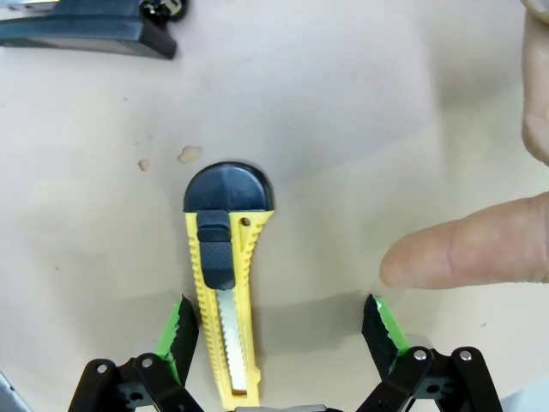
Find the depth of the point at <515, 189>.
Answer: 11.8 cm.
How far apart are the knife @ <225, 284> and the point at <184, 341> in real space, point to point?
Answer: 3.1 cm.
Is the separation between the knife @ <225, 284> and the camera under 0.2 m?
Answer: Yes.
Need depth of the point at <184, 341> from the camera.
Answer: 12.5 cm.
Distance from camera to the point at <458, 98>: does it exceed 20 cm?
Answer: No.
